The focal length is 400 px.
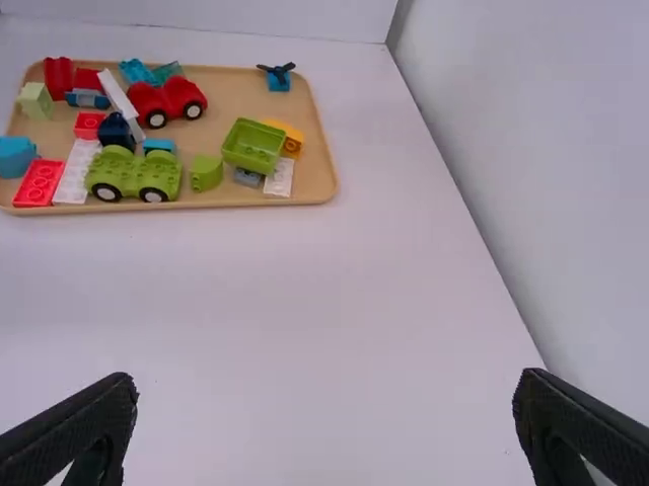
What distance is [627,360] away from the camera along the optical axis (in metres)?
0.366

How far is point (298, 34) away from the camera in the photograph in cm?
70.7

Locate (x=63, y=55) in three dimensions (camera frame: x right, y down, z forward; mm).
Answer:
(-375, -276, 563)

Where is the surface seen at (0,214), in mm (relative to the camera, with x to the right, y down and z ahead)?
(-334, -35, 404)

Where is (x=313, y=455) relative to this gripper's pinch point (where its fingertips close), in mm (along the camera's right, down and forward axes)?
(-11, 141, 239)

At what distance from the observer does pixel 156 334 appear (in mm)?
366

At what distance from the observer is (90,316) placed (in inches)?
14.32

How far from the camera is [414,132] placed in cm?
61.8

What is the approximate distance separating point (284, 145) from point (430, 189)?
0.208 meters

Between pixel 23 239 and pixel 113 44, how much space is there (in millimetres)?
367

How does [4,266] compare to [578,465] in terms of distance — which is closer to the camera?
[578,465]

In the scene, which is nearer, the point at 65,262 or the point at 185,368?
the point at 185,368

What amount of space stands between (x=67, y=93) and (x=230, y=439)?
0.459 m

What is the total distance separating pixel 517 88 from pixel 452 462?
42.3 cm

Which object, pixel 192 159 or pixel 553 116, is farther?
pixel 192 159

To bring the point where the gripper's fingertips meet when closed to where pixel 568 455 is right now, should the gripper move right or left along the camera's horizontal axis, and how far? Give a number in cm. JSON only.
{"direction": "right", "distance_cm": 4.9}

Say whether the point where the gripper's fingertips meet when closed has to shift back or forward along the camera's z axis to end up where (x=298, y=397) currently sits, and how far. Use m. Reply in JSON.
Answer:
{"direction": "forward", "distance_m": 0.264}

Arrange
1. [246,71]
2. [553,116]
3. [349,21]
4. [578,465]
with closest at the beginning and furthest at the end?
[578,465] → [553,116] → [246,71] → [349,21]

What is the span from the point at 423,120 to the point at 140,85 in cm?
41.8

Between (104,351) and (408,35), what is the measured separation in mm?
699

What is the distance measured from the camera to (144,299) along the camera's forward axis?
15.05 inches

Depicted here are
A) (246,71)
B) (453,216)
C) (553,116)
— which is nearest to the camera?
(553,116)

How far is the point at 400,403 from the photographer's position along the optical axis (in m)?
0.373

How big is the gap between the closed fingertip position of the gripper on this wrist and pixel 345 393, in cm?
29.2

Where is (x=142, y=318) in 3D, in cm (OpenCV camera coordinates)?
(-17.2, 6.6, 37.2)

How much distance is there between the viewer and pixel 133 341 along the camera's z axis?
358 mm

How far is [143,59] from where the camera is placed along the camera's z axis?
1.944 feet
